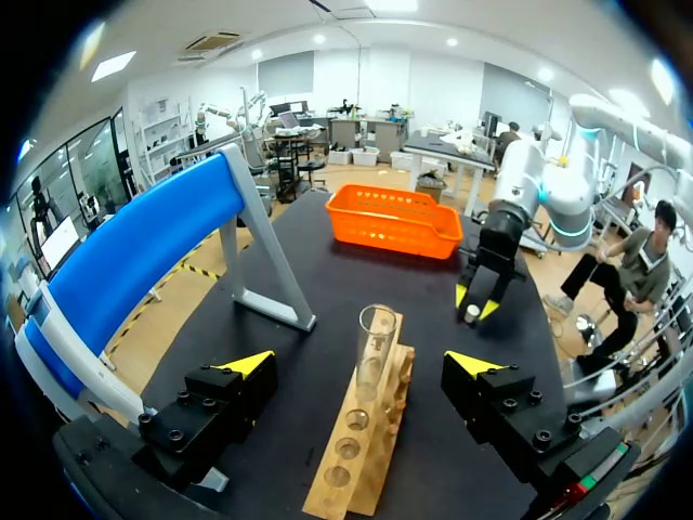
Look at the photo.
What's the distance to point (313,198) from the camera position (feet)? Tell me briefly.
Point (313,198) is at a depth of 2.3 ft.
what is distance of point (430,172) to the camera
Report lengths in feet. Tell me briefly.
Point (430,172) lies at roughly 7.9 ft from the camera.
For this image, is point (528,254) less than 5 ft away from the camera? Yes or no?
No
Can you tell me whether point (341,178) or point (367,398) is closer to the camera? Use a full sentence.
From the camera's viewpoint, the closer of point (341,178) and point (367,398) is point (367,398).
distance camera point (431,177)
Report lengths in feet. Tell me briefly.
The camera depth at point (431,177) is 7.9 ft.
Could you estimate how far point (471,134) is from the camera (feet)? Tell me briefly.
The distance from the camera to point (471,134) is 5.9 ft.
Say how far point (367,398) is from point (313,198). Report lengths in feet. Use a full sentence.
Point (313,198) lies at a distance from point (367,398) of about 2.0 ft.
